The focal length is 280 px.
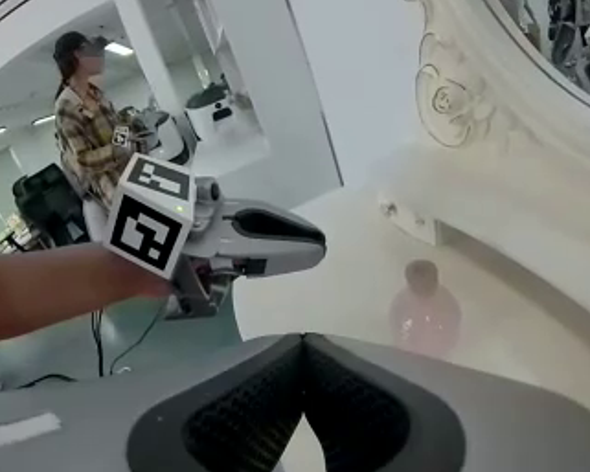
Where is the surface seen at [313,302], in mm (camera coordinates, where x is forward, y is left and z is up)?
(409, -26, -98)

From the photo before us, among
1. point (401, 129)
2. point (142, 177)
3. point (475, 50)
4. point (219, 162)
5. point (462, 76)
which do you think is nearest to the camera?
point (142, 177)

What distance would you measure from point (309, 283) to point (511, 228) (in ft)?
0.954

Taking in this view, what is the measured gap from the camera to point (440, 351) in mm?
283

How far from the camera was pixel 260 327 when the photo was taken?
40.4 cm

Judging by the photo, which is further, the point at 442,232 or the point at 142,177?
the point at 442,232

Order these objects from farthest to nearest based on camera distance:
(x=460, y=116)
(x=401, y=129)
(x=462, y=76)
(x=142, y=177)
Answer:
(x=401, y=129) → (x=460, y=116) → (x=462, y=76) → (x=142, y=177)

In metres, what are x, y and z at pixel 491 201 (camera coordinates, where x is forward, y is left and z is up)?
(0.305, -0.249, 0.038)

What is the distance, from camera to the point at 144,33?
2201 millimetres

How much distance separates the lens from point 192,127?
2313mm

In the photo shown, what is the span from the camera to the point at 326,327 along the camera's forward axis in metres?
0.367

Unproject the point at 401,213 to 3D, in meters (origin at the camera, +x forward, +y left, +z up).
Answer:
(0.431, -0.172, 0.033)

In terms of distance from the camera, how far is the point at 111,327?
174.1 centimetres

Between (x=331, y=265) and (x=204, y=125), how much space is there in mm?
2149

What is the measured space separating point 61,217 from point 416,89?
2627 millimetres

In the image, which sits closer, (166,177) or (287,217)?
(166,177)

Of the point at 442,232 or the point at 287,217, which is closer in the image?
the point at 287,217

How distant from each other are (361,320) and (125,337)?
5.963ft

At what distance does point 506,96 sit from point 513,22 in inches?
3.80

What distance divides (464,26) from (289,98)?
32.51 inches

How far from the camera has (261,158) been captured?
1.094 meters

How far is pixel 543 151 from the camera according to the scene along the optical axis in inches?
9.75

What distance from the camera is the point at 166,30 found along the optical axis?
2962 mm
